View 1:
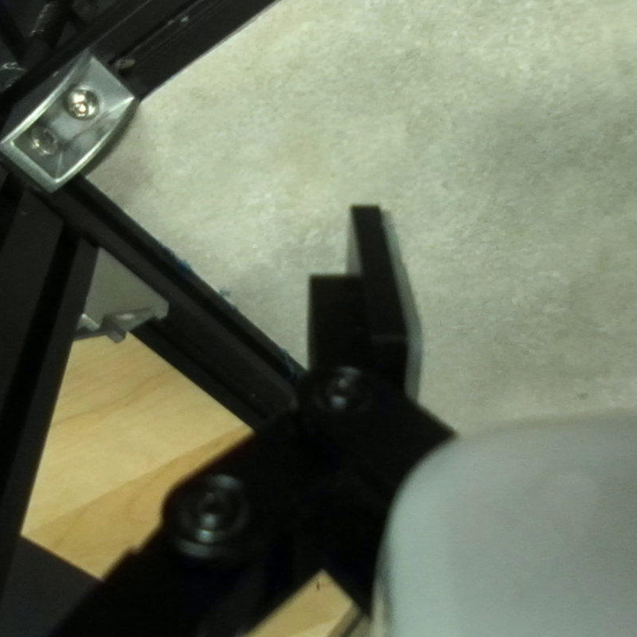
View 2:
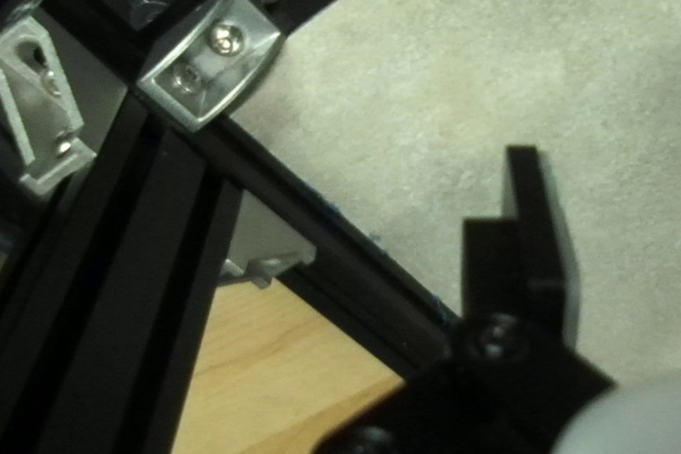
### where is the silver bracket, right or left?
Left.

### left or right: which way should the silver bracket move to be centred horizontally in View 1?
Right.

